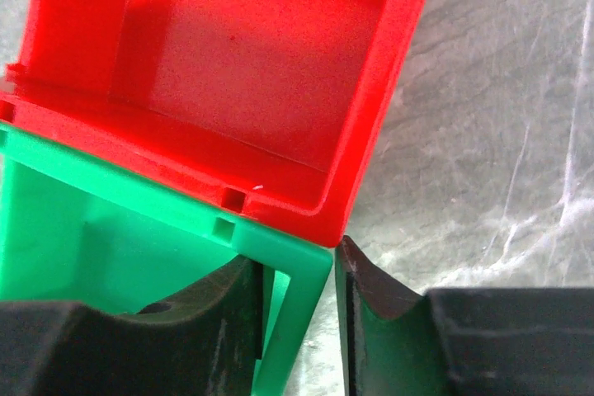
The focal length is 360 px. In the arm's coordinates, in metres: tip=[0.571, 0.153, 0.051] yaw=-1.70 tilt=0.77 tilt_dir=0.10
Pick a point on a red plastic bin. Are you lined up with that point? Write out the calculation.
Red plastic bin: at (223, 94)
Spot straight below the gripper: (304, 241)
Gap right in the image ≈ -0.053 m
Gap up in the image ≈ 0.068 m
Image right, in the arm's axes = (cos(yaw), sin(yaw)) = (cos(-1.70), sin(-1.70)) = (-0.129, -0.992)
Image up, in the arm's axes = (-sin(yaw), cos(yaw)) = (0.992, -0.129)
Move = gap right · image right + gap up · image up = -0.053 · (-0.129, -0.992) + 0.068 · (0.992, -0.129) = (0.074, 0.044) m
Goal = tip + move = (0.571, 0.153) + (0.074, 0.044) = (0.645, 0.197) m
Length of the move = √(0.074² + 0.044²) = 0.086 m
Lined up (within 0.02 m)? 0.086 ≥ 0.02, so no
